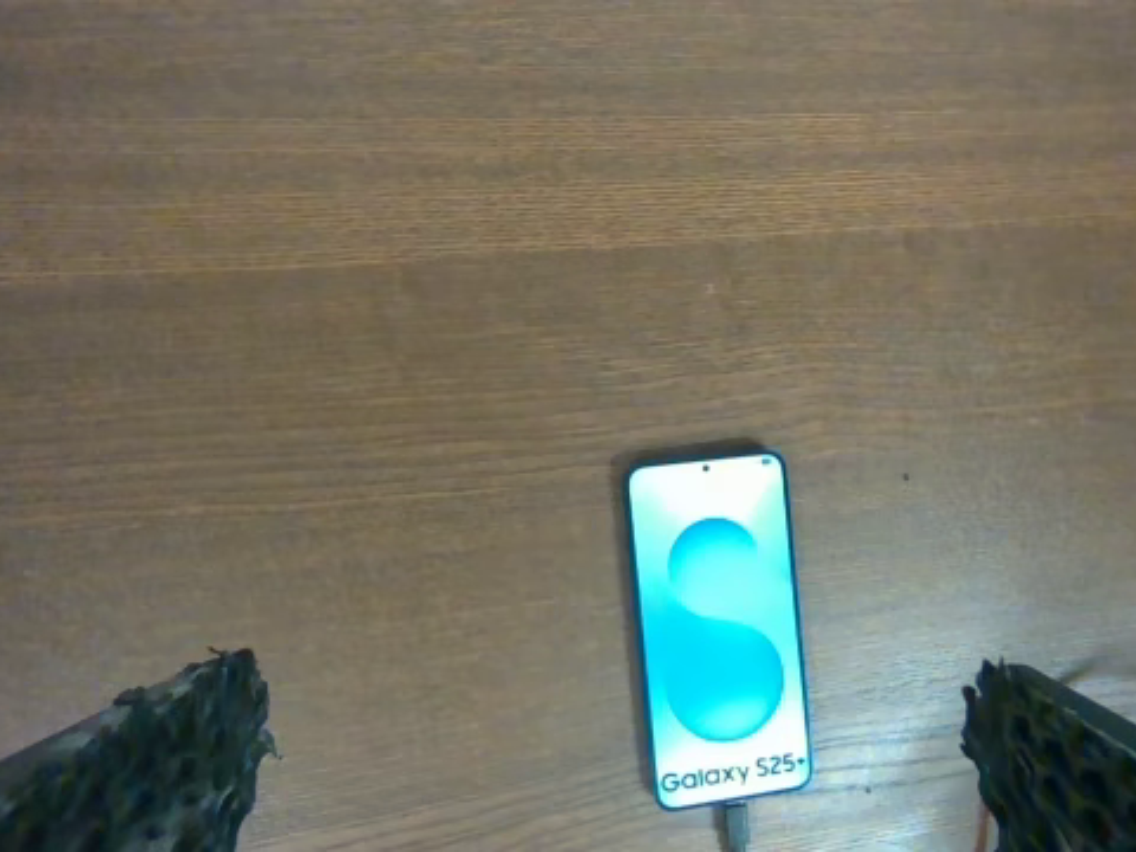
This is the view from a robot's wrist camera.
From one end to the other, the phone is roughly 0.157 m.
Measured across, the phone comes to 0.074 m.
